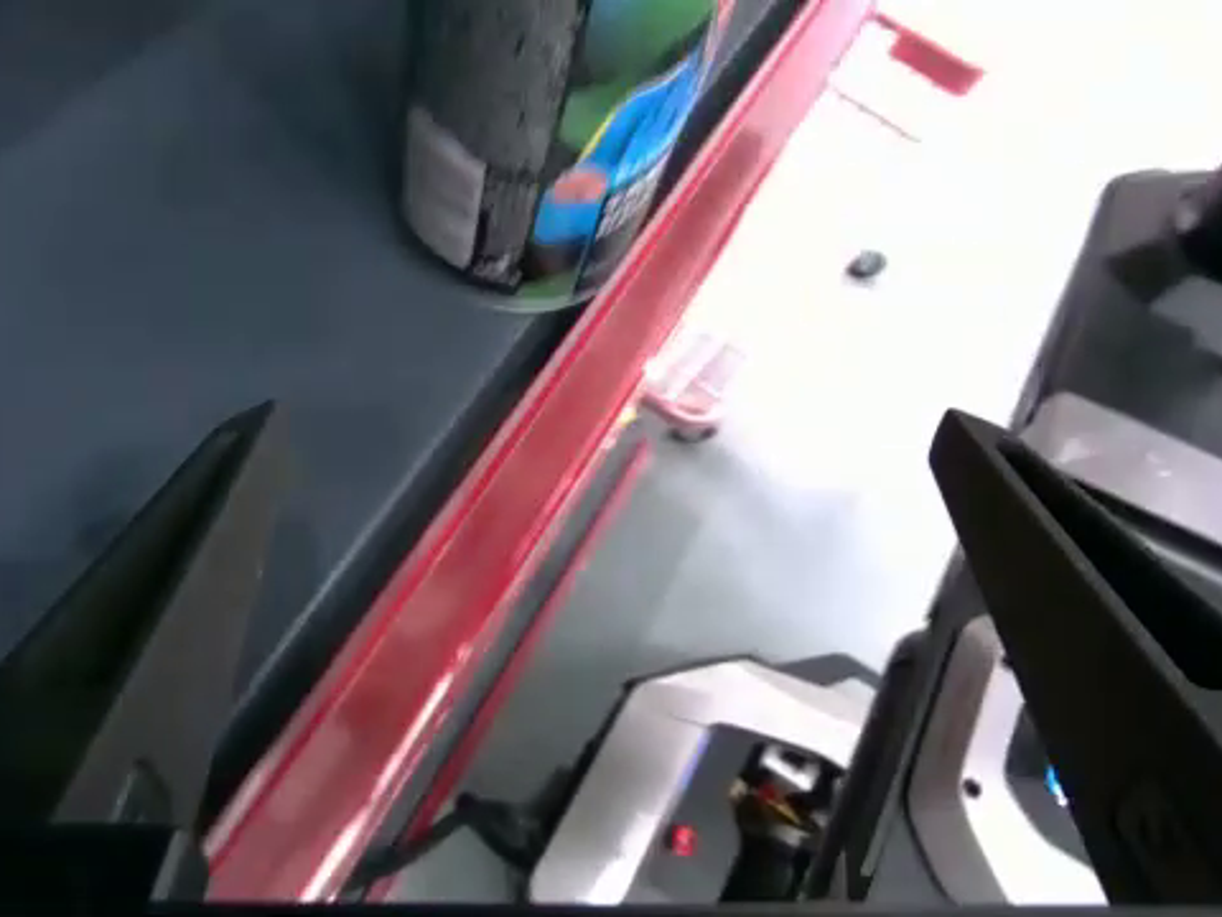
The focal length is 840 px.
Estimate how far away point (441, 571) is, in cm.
18.6
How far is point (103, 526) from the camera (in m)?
0.171
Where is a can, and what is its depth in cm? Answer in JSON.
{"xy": [558, 80], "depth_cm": 16.3}
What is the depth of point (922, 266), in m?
1.593
